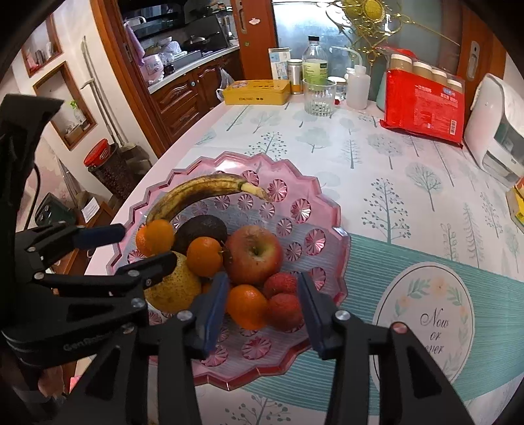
Query: If the orange near 246,306 were pushed straight toward the bottle near 359,81, which way would it move from the camera's view, left or right?
Result: Right.
Query: To stack the bottle near 359,81 on top of the wrinkled red apple near 255,250, which way across the picture must the bottle near 359,81 be moved, right or left?
Result: Left.
Query: Were both items moved onto the same ray from the camera without changing their distances, which would be the occluder, the wrinkled red apple near 255,250 or the bottle near 359,81?
Result: The wrinkled red apple.
